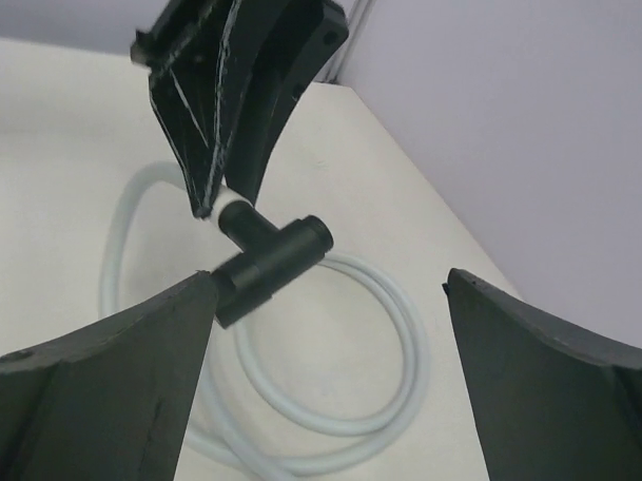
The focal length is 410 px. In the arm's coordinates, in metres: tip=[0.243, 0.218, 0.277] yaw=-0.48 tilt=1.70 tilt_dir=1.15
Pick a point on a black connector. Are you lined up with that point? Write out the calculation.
Black connector: at (276, 254)
Going straight down, the gripper lands: below the image
Offset right in the image ≈ -0.015 m
Offset up in the image ≈ 0.034 m
Image right, in the arm's axes = (cos(yaw), sin(yaw)) = (cos(-0.48), sin(-0.48)) = (0.887, -0.462)
Image up, in the arm's axes = (-sin(yaw), cos(yaw)) = (0.462, 0.887)
Move = offset right × image right + offset up × image up = -0.015 × (0.887, -0.462) + 0.034 × (0.462, 0.887) = (0.002, 0.037) m
Target = tip + move = (0.243, 0.218) + (0.002, 0.037) = (0.245, 0.255) m
Length of the move = √(0.002² + 0.037²) = 0.037 m
Lined up (within 0.02 m)? 0.037 ≥ 0.02, so no
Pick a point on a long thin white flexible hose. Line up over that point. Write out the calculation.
Long thin white flexible hose: at (225, 444)
Going straight down, the gripper lands: below the image
Offset right in the image ≈ 0.010 m
Offset up in the image ≈ 0.030 m
Image right, in the arm's axes = (cos(yaw), sin(yaw)) = (cos(-0.48), sin(-0.48)) = (0.887, -0.462)
Image up, in the arm's axes = (-sin(yaw), cos(yaw)) = (0.462, 0.887)
Move = offset right × image right + offset up × image up = 0.010 × (0.887, -0.462) + 0.030 × (0.462, 0.887) = (0.023, 0.022) m
Target = tip + move = (0.243, 0.218) + (0.023, 0.022) = (0.266, 0.240) m
Length of the move = √(0.023² + 0.022²) = 0.032 m
Lined up before moving (within 0.02 m)? 0.032 ≥ 0.02, so no
